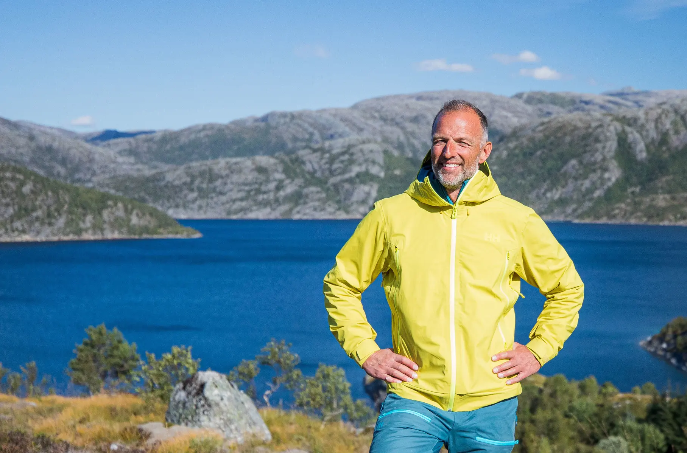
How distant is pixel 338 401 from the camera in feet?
122

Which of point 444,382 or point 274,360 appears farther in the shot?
point 274,360

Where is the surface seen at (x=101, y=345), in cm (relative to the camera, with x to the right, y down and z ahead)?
(-1775, 876, 4372)

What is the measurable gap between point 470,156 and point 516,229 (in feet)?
1.68

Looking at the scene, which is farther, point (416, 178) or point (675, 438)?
point (675, 438)

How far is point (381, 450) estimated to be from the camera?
3240 mm

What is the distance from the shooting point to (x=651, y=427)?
29.3 feet

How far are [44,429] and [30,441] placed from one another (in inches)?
85.1

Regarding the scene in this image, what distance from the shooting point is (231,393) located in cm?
1059

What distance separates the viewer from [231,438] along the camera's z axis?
9922 mm

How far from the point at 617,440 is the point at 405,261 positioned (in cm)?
767

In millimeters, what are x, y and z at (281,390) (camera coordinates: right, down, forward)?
(-5369, 14107, 51219)

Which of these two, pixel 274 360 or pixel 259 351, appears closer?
pixel 274 360

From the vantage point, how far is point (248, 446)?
9.46 metres

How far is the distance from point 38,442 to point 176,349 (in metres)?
11.6

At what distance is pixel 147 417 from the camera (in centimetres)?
1102

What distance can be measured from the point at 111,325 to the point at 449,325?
79.7 meters

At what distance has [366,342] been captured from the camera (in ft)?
11.8

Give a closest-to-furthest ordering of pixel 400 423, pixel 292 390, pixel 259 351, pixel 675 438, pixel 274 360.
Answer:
1. pixel 400 423
2. pixel 675 438
3. pixel 274 360
4. pixel 292 390
5. pixel 259 351

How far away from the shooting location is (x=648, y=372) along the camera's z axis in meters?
58.3

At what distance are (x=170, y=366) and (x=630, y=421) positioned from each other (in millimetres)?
12966

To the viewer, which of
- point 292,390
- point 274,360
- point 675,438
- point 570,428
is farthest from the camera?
point 292,390

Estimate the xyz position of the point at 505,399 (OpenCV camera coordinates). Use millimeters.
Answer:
(948, 1018, 3496)
